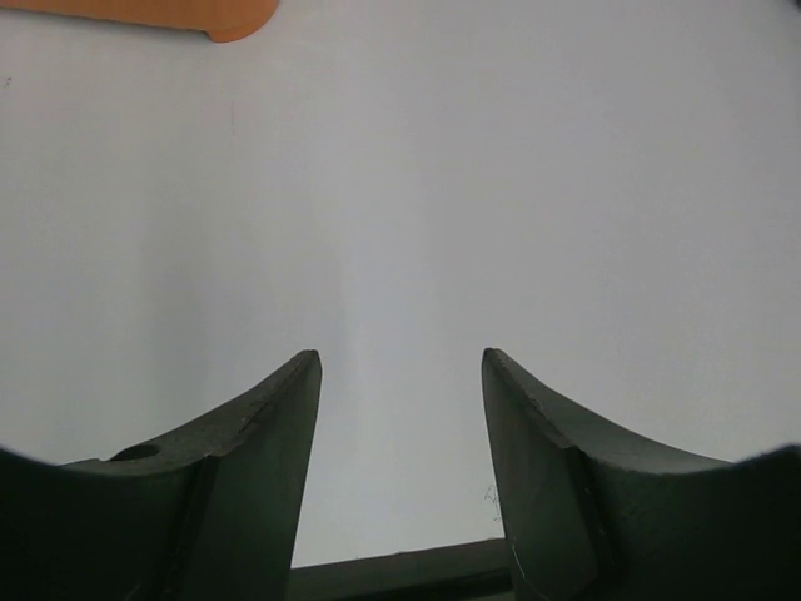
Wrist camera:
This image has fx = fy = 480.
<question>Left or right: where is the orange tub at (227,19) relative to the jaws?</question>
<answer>Going by the photo, left.</answer>
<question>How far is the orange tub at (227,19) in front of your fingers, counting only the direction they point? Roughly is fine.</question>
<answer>Still 0.29 m.</answer>
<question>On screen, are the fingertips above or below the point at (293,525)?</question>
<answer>In the 2D image, the fingertips are above the point at (293,525).</answer>
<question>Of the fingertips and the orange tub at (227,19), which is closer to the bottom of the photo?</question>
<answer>The fingertips are closer to the bottom edge than the orange tub at (227,19).</answer>
